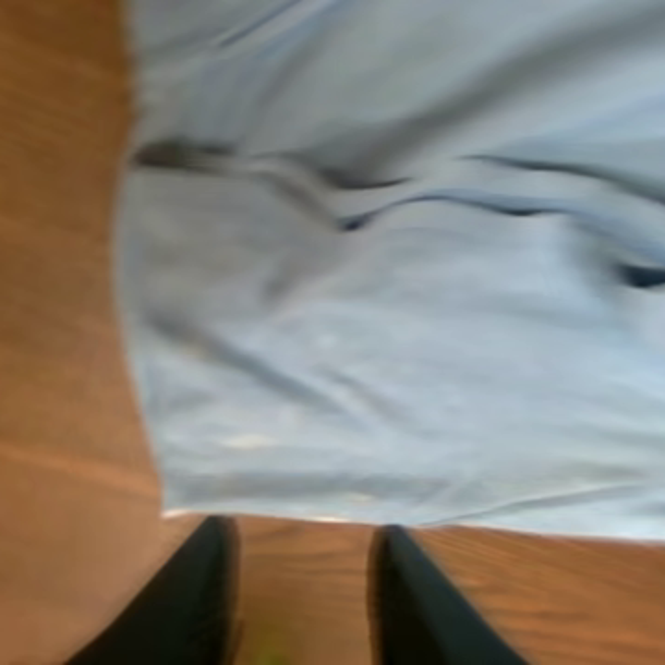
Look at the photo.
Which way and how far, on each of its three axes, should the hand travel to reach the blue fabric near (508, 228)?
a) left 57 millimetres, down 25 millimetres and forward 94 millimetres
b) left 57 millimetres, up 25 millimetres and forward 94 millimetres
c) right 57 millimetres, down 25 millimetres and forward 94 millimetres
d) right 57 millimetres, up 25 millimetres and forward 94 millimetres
d

